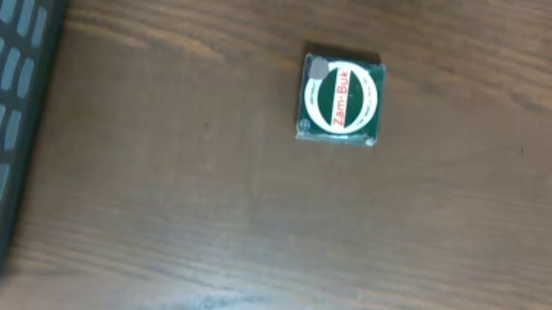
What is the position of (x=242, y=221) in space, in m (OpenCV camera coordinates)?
(-0.025, 0.053, 0.376)

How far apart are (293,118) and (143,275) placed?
0.169 m

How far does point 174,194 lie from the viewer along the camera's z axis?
380mm

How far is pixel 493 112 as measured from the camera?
38.2cm

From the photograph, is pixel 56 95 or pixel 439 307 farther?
pixel 56 95

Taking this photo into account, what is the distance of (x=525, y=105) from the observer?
1.253 ft

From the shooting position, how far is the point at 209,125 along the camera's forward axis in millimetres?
385

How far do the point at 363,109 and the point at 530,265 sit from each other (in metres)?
0.191

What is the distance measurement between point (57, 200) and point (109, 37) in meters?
0.134

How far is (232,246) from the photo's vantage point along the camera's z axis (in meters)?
0.374

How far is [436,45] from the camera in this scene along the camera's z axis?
0.389 metres

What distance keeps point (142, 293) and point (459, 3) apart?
0.351 m

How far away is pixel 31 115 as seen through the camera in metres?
0.365

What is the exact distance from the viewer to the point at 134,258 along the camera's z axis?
1.230 feet

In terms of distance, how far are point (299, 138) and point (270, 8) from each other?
0.363 ft

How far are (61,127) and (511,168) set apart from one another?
363 mm

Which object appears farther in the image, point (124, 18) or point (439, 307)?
point (124, 18)

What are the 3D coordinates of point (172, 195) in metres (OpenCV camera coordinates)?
(-0.079, 0.032, 0.380)

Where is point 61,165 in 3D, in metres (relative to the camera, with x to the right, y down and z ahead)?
(-0.164, 0.008, 0.385)

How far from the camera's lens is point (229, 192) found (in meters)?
0.379
